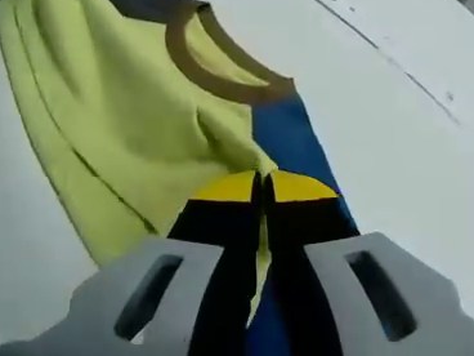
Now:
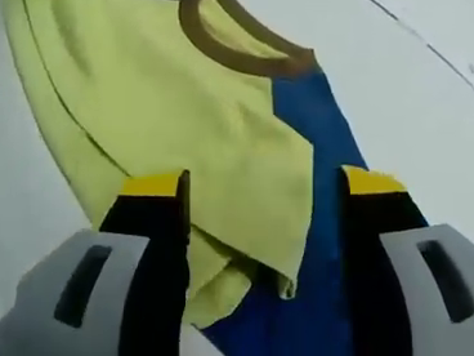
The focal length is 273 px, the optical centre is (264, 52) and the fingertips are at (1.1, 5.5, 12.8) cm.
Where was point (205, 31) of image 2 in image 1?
[190, 56]
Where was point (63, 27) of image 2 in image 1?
[54, 42]
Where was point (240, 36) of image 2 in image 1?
[224, 63]
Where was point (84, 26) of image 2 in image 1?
[74, 42]
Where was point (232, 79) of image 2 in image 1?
[214, 104]
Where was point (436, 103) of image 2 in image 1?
[411, 131]
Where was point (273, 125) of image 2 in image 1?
[251, 150]
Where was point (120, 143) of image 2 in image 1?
[105, 160]
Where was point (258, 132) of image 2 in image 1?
[236, 156]
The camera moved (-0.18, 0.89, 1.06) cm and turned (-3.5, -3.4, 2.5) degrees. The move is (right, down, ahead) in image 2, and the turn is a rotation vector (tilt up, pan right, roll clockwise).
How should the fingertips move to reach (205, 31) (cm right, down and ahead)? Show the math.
In image 1: (190, 56)
Lens distortion: small
With the camera's turn undone = (190, 56) rotated by (3.5, 3.4, -2.5) degrees = (207, 42)
Disparity in y = 42 - 31 = 11 px
Pixels from centre = 42 - 52 = -10 px
Depth = (focal length × move down - pixels from centre × move ahead) / disparity = (273 × 0.89 - (-10) × 1.06) / 11 = (242.97 - (-10.6)) / 11 = 253.57 / 11 = 23.1 cm
Right of the camera = (x - centre x) × depth / focal length = (205 - 264) × 23.1 / 273 = -5.0 cm
Down from the camera = (y - centre y) × depth / focal length = (31 - 52) × 23.1 / 273 = -1.8 cm
From the fingertips = (right, down, depth) - fingertips = (-5.0, -1.8, 23.1) - (1.1, 5.5, 12.8) = (-6.1, -7.3, 10.3) cm
Between the fingers? no
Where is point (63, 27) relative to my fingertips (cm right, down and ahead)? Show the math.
In image 1: (54, 42)
Lens distortion: too large to triangulate
Depth ≈ 18.3 cm
Right of the camera ≈ -16.8 cm
Down from the camera ≈ -2.1 cm
From the fingertips = (right, down, depth) - fingertips = (-16.8, -2.1, 18.3) - (1.1, 5.5, 12.8) = (-17.9, -7.6, 5.5) cm
Between the fingers? no
